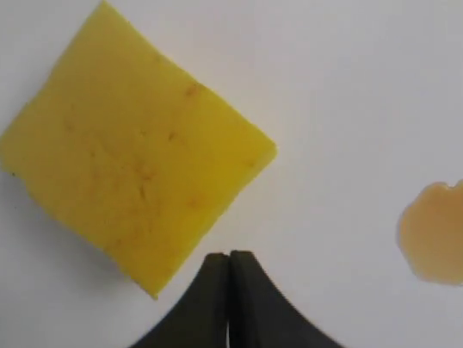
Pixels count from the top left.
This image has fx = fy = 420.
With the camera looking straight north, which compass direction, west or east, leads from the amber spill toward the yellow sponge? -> West
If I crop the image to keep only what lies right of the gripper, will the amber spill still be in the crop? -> Yes
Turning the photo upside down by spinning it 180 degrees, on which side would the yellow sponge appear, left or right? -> Right
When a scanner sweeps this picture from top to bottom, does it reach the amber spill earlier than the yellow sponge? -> No
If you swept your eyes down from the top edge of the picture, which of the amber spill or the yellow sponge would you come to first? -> The yellow sponge
